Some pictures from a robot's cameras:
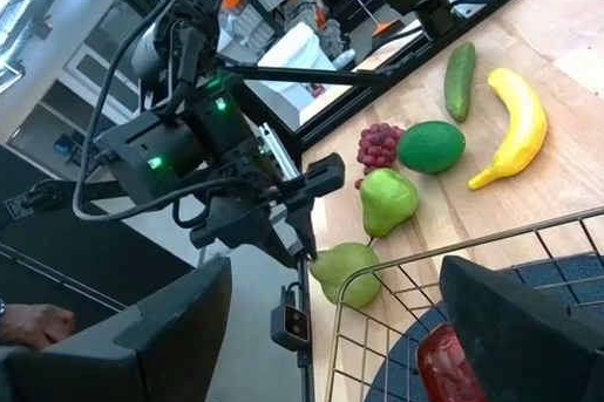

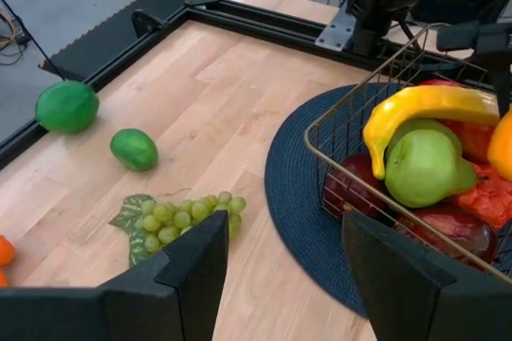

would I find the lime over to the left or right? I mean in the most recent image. Left
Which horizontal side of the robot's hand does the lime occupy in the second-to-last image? Right
